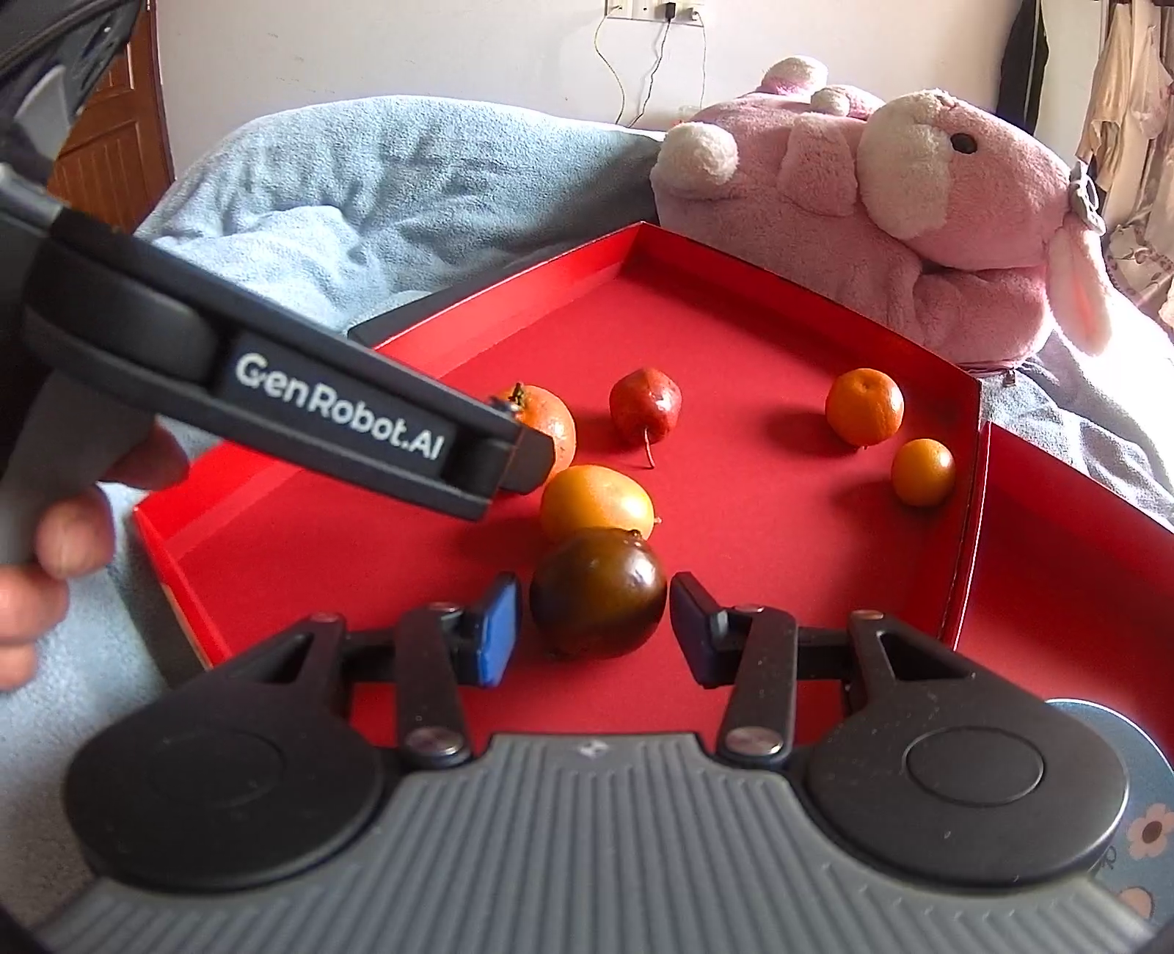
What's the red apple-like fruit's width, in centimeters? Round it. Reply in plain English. Measured across, the red apple-like fruit comes to 3 cm.
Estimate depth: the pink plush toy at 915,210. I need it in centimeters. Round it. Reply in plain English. Measured from the camera, the pink plush toy at 915,210 is 30 cm away.
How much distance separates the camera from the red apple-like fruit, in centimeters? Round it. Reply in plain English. The estimated depth of the red apple-like fruit from the camera is 22 cm.
